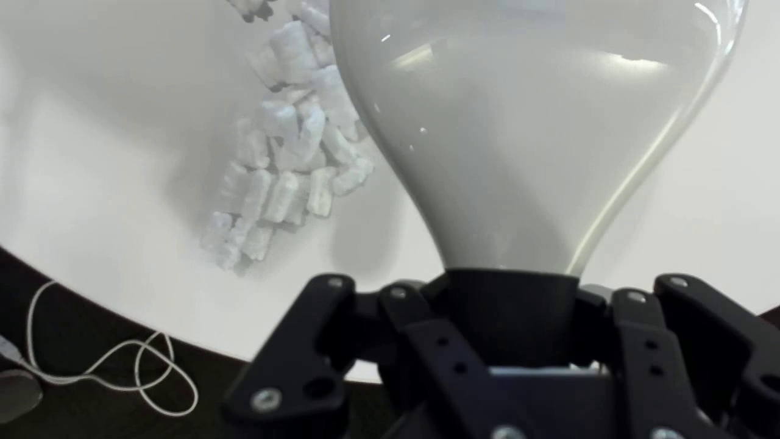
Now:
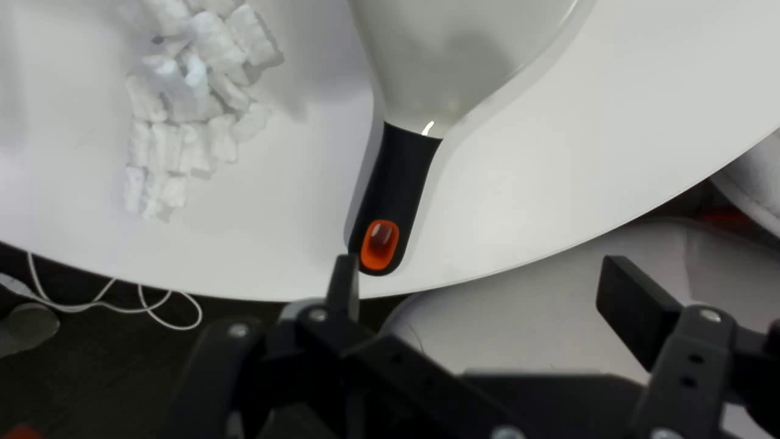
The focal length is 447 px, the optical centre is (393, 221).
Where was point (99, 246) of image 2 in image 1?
[163, 295]
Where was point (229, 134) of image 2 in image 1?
[328, 186]
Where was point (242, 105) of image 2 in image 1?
[349, 158]
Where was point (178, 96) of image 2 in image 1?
[286, 144]
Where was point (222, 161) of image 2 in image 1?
[314, 215]
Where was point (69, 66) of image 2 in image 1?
[182, 104]
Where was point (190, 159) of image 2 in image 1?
[284, 208]
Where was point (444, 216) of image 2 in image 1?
hidden
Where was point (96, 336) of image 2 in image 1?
[77, 415]
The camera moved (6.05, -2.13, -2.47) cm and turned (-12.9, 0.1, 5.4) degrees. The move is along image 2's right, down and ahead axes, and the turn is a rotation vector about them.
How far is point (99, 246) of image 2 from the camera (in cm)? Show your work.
In image 1: (163, 295)
Lens distortion: small
With the camera's turn undone = (163, 295) rotated by (12.9, -0.1, -5.4) degrees = (169, 215)
Parallax in x = 169 - 99 = 70 px
Pixels from centre = 169 - 393 = -224 px
Depth = (focal length * move right - pixels from centre * move ahead) / parallax = (447 * 6.05 - (-224) * (-2.47)) / 70 = (2704.35 - 553.28) / 70 = 2151.07 / 70 = 30.7 cm
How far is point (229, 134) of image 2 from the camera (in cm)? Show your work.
In image 1: (328, 186)
Lens distortion: small
With the camera's turn undone = (328, 186) rotated by (12.9, -0.1, -5.4) degrees = (316, 88)
Parallax in x = 316 - 229 = 87 px
Pixels from centre = 316 - 393 = -77 px
Depth = (focal length * move right - pixels from centre * move ahead) / parallax = (447 * 6.05 - (-77) * (-2.47)) / 87 = (2704.35 - 190.19) / 87 = 2514.16 / 87 = 28.9 cm
